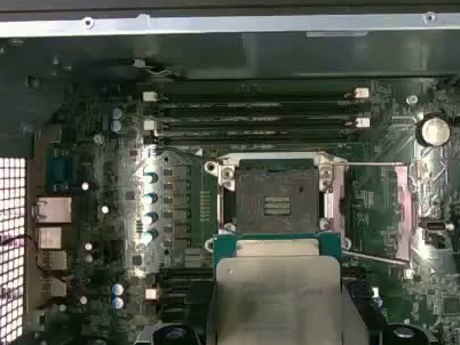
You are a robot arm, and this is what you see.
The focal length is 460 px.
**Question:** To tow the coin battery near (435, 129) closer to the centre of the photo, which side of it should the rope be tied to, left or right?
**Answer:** left

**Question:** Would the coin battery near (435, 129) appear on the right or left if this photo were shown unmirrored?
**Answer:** right

